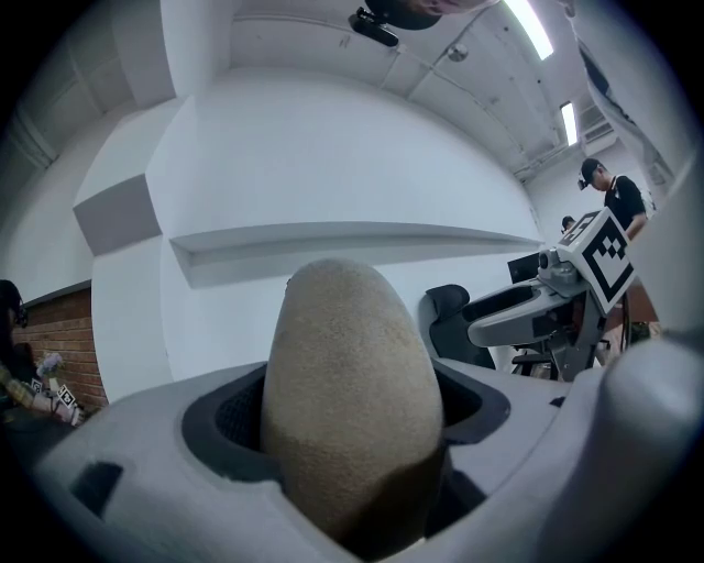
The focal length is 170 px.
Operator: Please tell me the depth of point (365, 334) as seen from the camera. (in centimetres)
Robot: 7.9
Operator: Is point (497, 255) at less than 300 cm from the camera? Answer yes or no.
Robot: yes
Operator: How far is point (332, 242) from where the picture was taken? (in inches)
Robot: 30.1
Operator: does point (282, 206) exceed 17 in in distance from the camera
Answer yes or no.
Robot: yes
